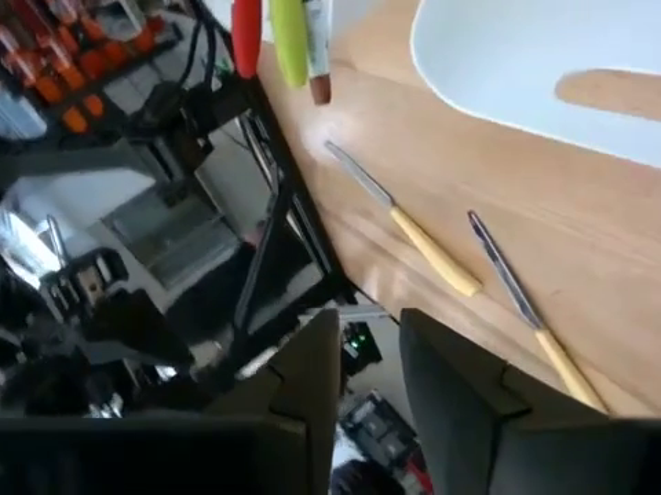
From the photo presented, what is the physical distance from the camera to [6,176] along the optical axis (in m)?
0.544

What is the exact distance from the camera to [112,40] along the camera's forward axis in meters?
2.070

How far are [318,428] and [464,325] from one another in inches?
17.66

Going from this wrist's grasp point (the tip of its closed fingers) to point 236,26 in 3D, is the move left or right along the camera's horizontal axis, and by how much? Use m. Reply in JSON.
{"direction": "left", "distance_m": 0.050}

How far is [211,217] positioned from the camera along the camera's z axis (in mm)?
5125

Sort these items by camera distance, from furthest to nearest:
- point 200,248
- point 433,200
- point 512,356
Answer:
point 200,248
point 512,356
point 433,200

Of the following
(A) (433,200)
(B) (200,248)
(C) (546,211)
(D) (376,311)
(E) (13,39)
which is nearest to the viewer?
(C) (546,211)

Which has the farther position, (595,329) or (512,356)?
(512,356)

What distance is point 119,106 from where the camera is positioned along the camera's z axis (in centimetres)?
241.7

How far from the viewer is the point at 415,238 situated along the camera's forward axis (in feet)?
1.395

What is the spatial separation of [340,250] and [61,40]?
6.058 feet

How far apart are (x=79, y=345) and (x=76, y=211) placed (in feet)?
16.551

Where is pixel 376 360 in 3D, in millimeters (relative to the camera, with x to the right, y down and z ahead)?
(100, 248, 967)

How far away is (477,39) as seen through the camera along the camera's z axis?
0.460ft

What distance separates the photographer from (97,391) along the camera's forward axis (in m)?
0.335

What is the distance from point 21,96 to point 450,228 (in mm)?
2158

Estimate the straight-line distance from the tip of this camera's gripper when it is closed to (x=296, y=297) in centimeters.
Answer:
65.8

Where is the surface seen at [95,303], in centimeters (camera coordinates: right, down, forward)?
(-16.9, 4.0, 31.5)

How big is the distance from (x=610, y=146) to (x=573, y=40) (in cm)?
4.6

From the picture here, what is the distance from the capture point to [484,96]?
140 millimetres

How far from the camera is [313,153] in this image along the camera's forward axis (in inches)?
21.04

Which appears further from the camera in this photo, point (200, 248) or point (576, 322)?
point (200, 248)

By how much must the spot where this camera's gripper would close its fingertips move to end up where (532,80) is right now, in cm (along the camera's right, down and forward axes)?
(5.2, -7.0, 2.5)

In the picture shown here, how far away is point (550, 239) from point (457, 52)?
185 mm

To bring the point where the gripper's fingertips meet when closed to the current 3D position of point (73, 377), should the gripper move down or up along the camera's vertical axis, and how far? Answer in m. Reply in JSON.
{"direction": "down", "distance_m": 0.076}

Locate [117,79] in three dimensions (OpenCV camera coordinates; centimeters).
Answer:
(-112.4, -88.9, 231.7)
